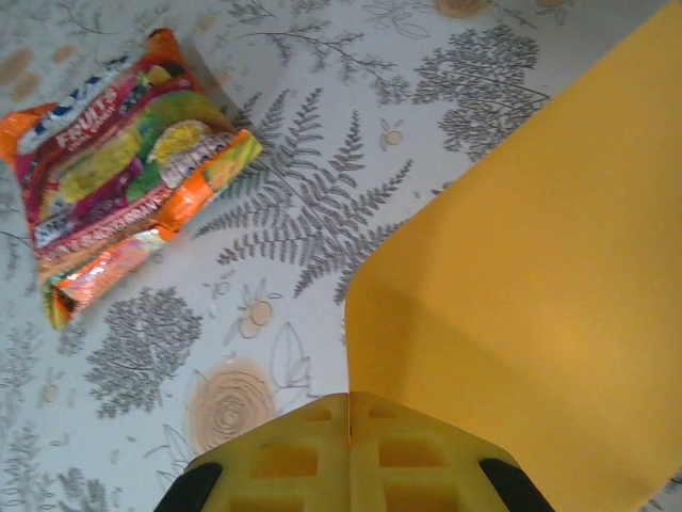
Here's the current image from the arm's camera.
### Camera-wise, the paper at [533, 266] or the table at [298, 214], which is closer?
The paper

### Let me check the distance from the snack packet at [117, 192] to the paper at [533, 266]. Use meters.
Around 0.182m

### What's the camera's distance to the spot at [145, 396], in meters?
Around 0.182m

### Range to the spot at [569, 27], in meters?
Around 0.188m

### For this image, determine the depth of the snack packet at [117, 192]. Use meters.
Around 0.193m

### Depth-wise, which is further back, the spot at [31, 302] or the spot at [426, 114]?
The spot at [31, 302]

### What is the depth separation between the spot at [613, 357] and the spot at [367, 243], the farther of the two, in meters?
Around 0.051m

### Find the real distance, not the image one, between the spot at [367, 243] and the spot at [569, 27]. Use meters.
Around 0.137m

